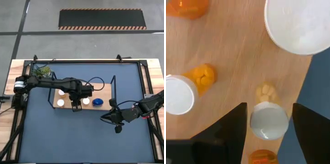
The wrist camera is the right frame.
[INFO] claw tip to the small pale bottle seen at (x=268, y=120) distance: 1.2 centimetres
